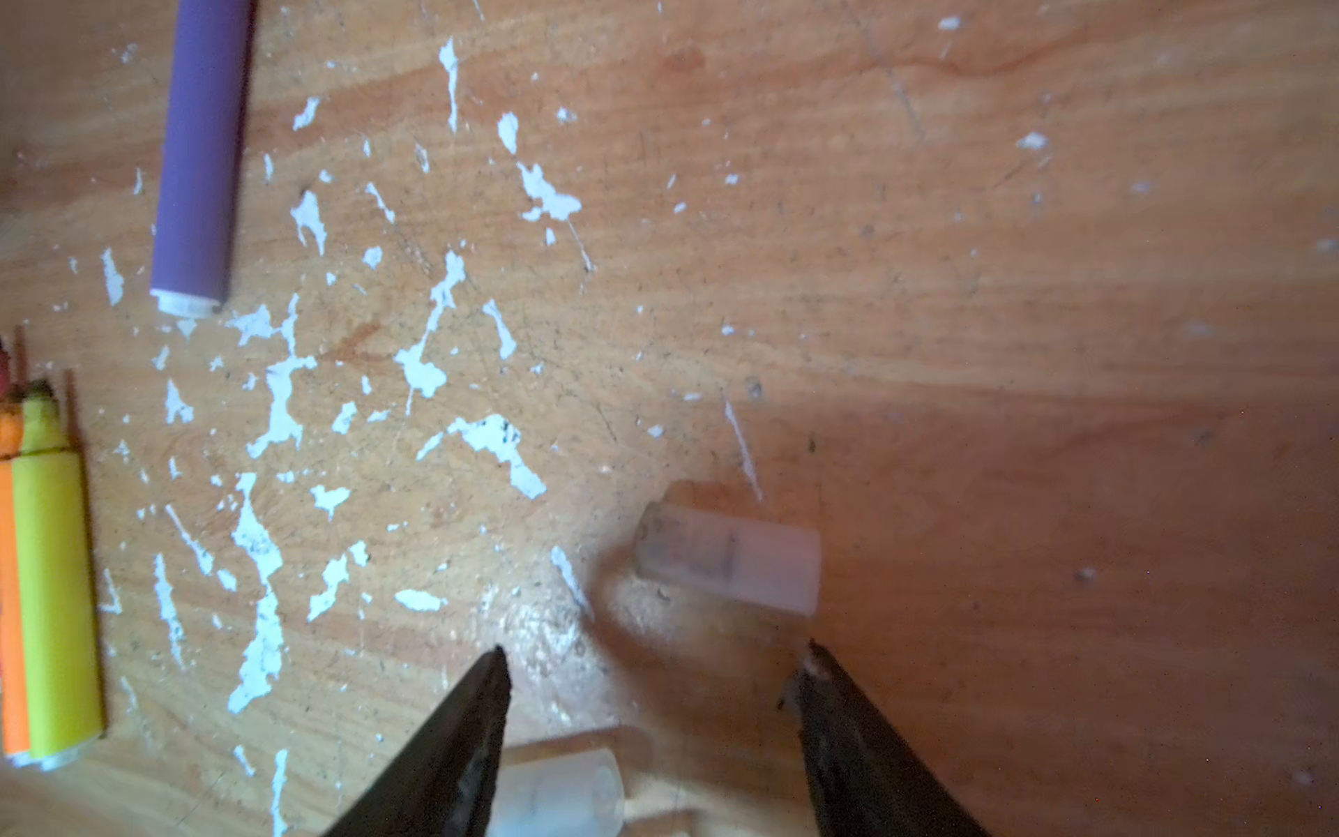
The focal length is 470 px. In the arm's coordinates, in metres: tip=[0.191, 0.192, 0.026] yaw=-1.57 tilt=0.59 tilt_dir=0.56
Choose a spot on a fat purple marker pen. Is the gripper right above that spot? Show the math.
Fat purple marker pen: pixel (202, 144)
Where the gripper would land: (667, 644)
Error right in the image: about -0.140 m
Error up in the image: about 0.126 m
Image right, in the arm's axes = (cos(yaw), sin(yaw)) = (cos(-1.57), sin(-1.57)) = (0.001, -1.000)
Image up, in the arm's axes = (-sin(yaw), cos(yaw)) = (1.000, 0.001)
Move = error right * image right + error up * image up = -0.140 * (0.001, -1.000) + 0.126 * (1.000, 0.001) = (0.126, 0.140) m
Goal = tip + move = (0.191, 0.192) + (0.126, 0.140) = (0.317, 0.332) m
Length of the move = sqrt(0.126^2 + 0.140^2) = 0.188 m
Lined up (within 0.02 m)? 0.188 >= 0.02, so no
